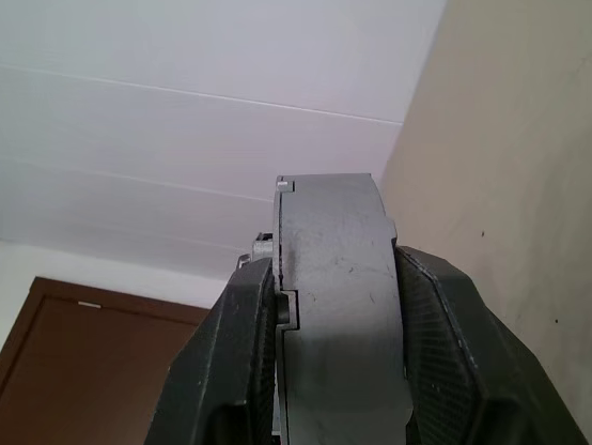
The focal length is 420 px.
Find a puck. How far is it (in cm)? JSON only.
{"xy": [339, 324], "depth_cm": 8.3}
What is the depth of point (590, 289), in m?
0.175
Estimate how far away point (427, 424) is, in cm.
7.3
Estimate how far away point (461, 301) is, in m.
0.070
